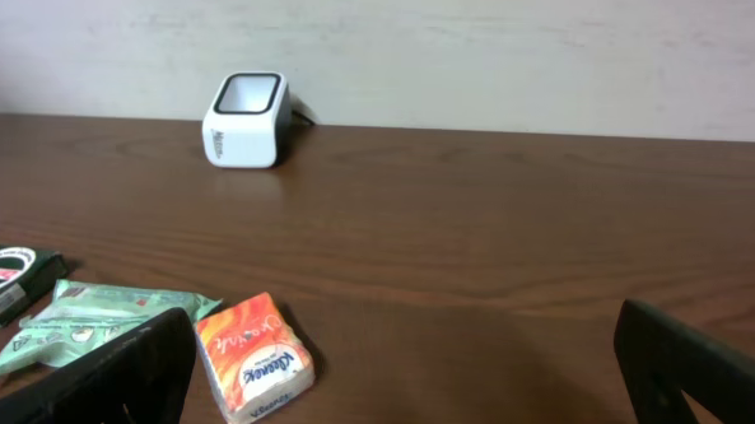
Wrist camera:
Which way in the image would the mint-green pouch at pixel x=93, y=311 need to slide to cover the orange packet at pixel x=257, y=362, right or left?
right
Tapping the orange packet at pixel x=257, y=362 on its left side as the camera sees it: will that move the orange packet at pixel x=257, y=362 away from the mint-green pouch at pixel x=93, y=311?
yes
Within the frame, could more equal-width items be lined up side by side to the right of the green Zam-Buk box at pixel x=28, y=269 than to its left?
yes
